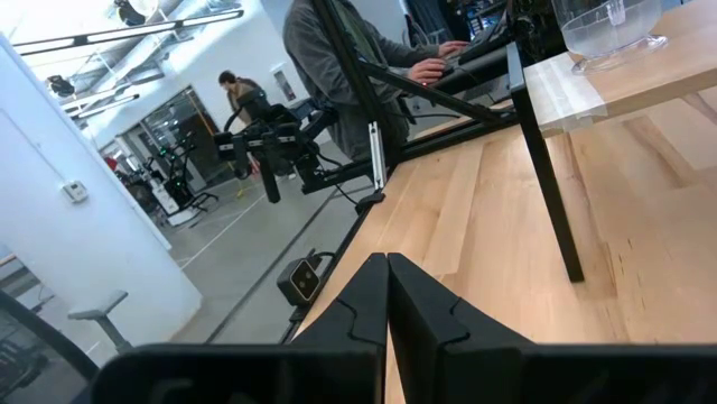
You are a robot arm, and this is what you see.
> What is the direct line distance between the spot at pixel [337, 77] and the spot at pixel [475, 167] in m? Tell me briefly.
My estimate is 0.437 meters.
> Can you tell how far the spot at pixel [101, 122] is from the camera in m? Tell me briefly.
The spot at pixel [101, 122] sits about 4.277 meters away.
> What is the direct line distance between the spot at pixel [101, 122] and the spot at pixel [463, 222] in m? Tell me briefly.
Straight line: 5.048 meters.
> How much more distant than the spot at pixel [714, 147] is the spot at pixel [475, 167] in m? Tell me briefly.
I'd say 0.227 meters.
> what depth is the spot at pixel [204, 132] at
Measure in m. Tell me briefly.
Maybe 4.832 meters.
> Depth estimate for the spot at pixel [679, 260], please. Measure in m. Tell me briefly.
Its depth is about 0.284 meters.
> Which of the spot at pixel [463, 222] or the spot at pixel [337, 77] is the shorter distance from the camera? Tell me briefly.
The spot at pixel [463, 222] is nearer.
